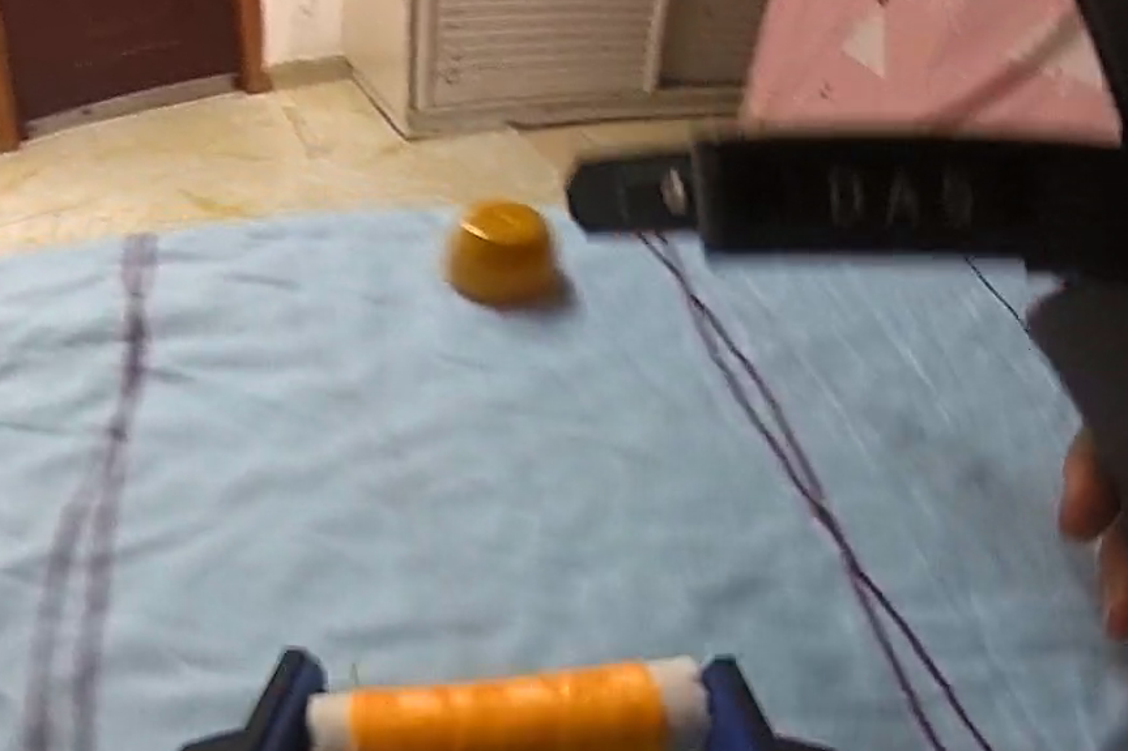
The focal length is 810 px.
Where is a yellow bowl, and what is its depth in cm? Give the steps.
Position in the image: (498, 259)
Edges: (447, 254), (554, 254)
Size in the image = 554 − 447 = 107 px
Actual size ≈ 3.7 cm
Distance = focal length × actual size ÷ size in the image = 810 × 3.7 ÷ 107 = 28.0 cm
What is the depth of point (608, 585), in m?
0.200
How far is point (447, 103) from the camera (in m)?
2.019
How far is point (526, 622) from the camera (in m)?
0.191
